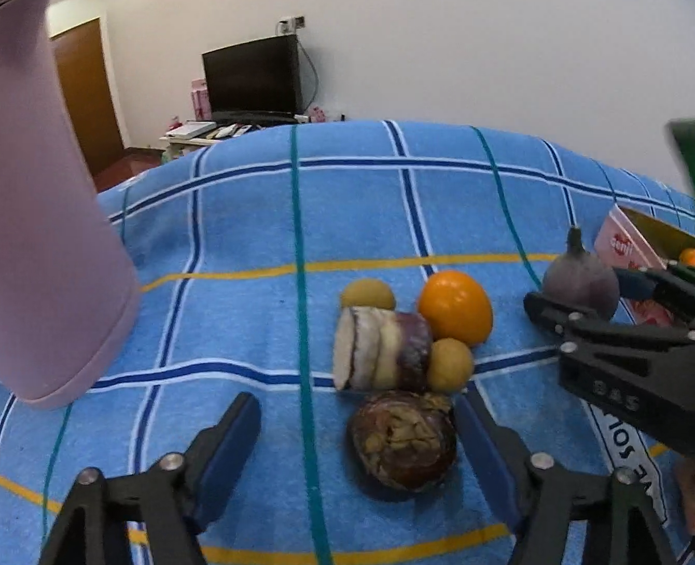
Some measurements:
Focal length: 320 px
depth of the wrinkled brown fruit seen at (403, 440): 9.6 centimeters.
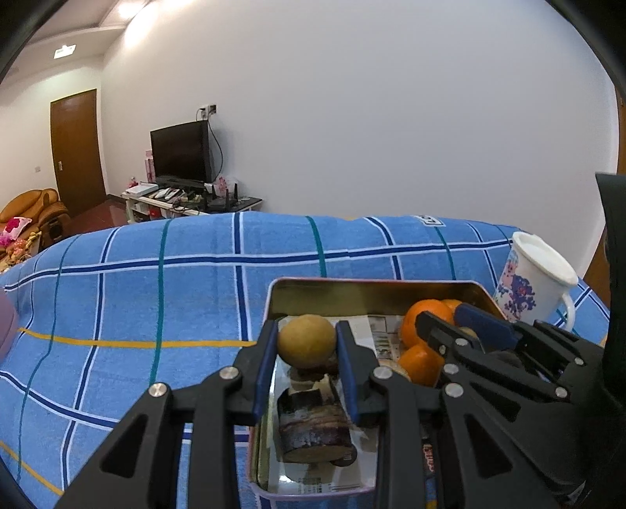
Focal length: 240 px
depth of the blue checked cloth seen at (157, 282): 19.5 centimeters.
